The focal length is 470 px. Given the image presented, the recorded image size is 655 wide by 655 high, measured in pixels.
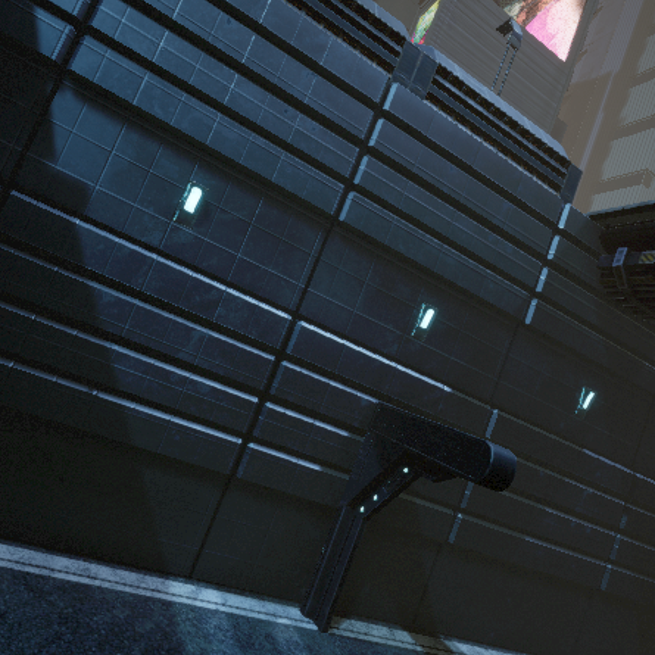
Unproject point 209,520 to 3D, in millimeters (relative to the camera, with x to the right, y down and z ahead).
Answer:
(-2514, 4066, 9765)

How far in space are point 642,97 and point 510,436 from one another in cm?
5082

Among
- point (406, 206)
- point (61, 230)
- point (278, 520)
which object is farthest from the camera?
point (406, 206)

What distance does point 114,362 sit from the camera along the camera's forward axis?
8607 millimetres

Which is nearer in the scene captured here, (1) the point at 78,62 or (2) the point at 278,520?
(1) the point at 78,62

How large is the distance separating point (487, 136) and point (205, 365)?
31.2 ft

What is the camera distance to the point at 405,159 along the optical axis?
1118cm

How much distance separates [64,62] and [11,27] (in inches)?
35.9

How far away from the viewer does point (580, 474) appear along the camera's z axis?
14122 millimetres

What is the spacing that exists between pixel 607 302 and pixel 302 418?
393 inches

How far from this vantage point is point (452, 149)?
11.7 metres

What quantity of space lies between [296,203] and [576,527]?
12014 mm

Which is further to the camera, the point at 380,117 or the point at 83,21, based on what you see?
the point at 380,117

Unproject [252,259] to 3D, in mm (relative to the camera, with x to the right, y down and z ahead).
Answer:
(-1633, -1442, 9909)

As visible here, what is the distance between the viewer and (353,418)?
10.9 m

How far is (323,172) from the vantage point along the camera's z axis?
34.1 feet

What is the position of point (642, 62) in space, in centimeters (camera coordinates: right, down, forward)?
(3147, -2677, 5061)

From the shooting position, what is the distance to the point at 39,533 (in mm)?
8370

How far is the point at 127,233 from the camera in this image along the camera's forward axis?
28.9 ft

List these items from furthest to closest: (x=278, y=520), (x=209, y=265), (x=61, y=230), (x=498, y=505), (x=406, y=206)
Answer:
(x=498, y=505)
(x=406, y=206)
(x=278, y=520)
(x=209, y=265)
(x=61, y=230)

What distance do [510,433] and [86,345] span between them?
10.6m

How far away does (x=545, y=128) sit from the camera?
92.4 feet

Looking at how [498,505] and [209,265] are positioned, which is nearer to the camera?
[209,265]
